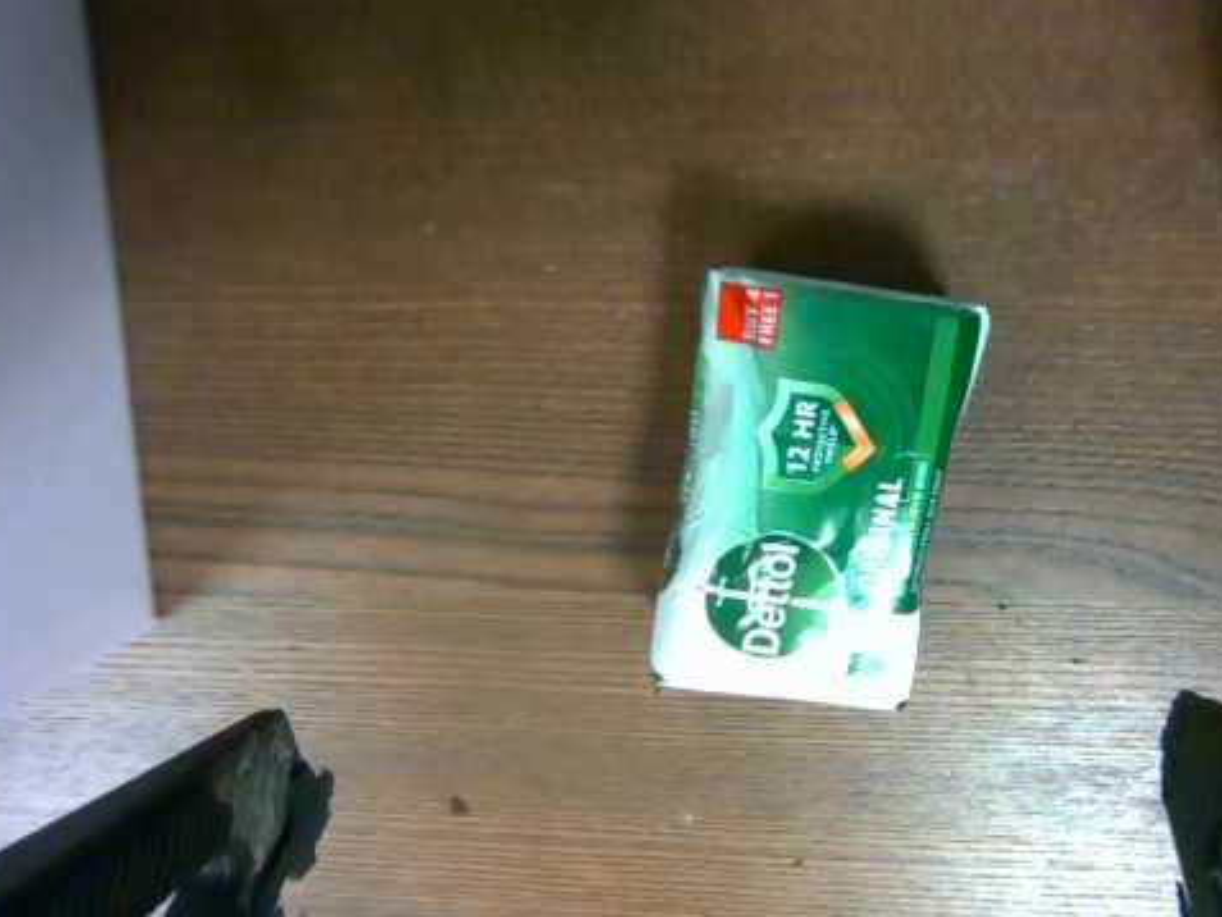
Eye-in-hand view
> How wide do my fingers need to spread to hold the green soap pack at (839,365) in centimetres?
4.9
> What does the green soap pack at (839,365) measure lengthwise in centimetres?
8.6
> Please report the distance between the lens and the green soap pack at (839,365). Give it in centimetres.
15.9
